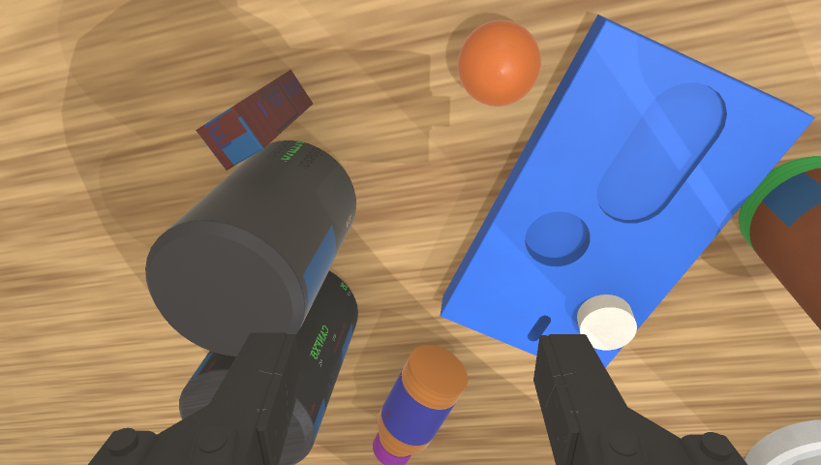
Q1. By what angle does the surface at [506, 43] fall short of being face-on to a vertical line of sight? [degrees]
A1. 40°

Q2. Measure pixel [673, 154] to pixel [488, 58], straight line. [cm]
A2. 10.9 cm

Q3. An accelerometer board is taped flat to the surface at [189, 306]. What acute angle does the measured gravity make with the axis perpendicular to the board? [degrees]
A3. 0°

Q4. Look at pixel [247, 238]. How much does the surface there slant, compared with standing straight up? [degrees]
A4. 44°

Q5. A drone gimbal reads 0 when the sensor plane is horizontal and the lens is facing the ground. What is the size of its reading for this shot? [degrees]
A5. 30°

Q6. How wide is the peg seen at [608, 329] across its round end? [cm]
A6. 3.1 cm

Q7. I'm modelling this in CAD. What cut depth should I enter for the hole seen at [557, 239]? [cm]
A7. 1.0 cm

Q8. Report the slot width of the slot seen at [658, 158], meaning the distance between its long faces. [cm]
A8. 3.8 cm

